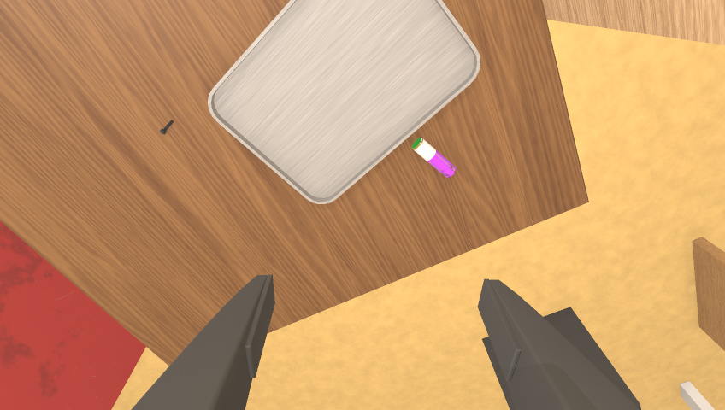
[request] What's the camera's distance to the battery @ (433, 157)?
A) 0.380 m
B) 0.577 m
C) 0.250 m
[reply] A) 0.380 m
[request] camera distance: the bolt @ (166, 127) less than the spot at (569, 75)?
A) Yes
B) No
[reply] A) Yes
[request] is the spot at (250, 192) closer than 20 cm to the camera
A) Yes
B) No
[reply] B) No
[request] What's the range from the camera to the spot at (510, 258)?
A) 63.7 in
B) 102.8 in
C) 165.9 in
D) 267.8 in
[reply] A) 63.7 in
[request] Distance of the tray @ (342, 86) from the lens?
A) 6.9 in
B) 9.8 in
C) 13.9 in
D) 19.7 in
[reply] C) 13.9 in
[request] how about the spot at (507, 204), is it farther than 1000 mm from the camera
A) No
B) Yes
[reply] A) No
